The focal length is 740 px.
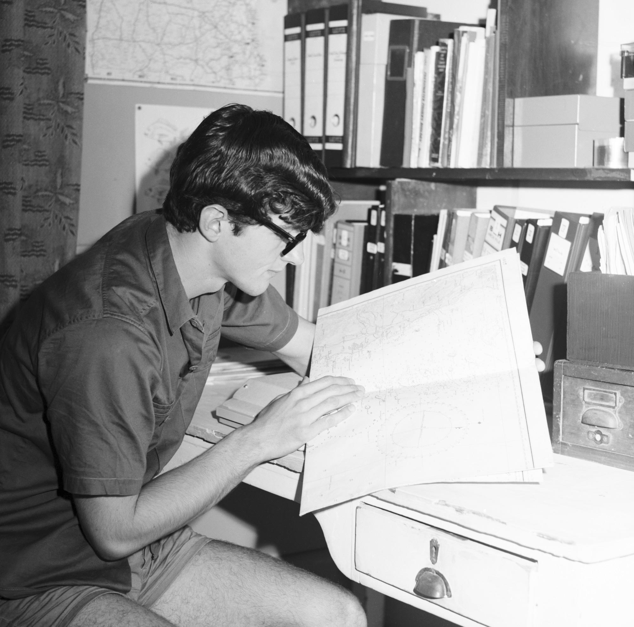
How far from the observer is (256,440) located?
43.0 inches

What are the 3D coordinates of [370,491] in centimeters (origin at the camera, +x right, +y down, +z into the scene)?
(7, 23, 94)

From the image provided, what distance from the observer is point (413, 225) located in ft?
5.52

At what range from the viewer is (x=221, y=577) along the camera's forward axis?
122 cm

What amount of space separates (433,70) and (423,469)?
3.29 ft

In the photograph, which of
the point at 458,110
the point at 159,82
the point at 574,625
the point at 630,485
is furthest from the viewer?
the point at 159,82

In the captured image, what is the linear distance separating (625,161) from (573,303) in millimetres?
341

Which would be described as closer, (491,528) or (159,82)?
(491,528)

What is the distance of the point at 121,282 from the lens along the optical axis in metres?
1.03

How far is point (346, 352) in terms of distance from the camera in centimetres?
122

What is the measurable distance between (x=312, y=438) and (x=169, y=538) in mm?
368

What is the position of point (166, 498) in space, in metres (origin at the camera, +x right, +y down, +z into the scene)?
(-0.21, 0.26, 1.02)

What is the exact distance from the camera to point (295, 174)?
1083 millimetres

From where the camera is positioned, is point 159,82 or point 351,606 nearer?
point 351,606

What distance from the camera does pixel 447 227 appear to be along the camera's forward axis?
5.38 ft

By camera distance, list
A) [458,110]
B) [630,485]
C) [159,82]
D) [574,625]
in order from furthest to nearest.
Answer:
[159,82] > [458,110] > [630,485] > [574,625]

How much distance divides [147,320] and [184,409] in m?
0.24

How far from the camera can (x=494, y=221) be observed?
1.51m

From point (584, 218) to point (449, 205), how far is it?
504mm

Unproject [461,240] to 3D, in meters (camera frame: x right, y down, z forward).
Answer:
(0.31, -0.16, 1.60)

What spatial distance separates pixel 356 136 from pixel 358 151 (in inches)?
1.4

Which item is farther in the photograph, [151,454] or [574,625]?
[151,454]

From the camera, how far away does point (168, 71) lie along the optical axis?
6.32ft
